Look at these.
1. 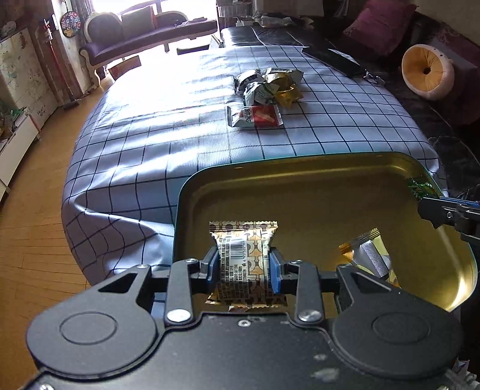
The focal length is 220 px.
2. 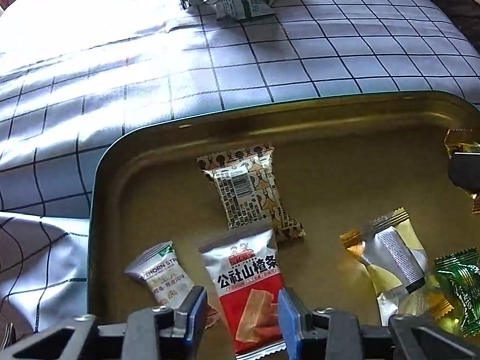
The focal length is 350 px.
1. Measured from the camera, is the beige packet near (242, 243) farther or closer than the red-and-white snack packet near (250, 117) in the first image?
Closer
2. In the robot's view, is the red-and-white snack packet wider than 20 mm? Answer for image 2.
Yes
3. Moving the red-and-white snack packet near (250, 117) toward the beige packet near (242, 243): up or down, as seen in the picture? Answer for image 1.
Down
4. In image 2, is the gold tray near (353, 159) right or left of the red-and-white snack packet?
Right
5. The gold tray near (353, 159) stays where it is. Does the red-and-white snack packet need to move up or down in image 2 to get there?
Up
